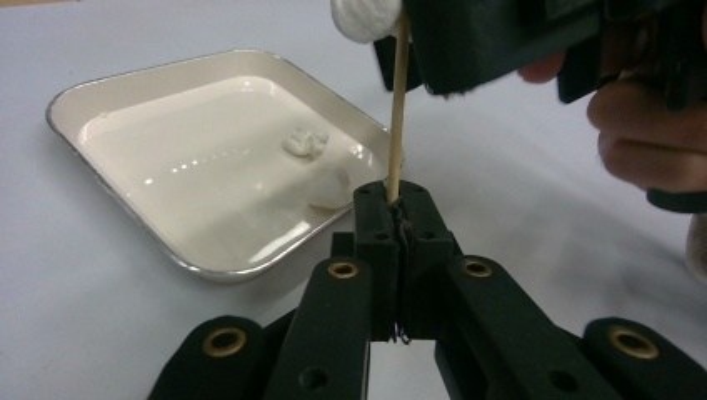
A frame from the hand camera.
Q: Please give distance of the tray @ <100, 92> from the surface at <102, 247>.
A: roughly 98 mm
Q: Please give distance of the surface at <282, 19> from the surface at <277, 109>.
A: roughly 155 mm
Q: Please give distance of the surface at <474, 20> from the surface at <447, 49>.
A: roughly 7 mm
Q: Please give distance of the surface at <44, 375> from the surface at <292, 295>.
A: roughly 89 mm
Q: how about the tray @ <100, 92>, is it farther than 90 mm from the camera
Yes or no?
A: Yes.
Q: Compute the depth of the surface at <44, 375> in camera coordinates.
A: Roughly 121 mm from the viewpoint.
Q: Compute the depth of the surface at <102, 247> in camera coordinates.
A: That's 156 mm.
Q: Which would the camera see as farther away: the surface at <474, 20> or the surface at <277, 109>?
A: Farther: the surface at <277, 109>
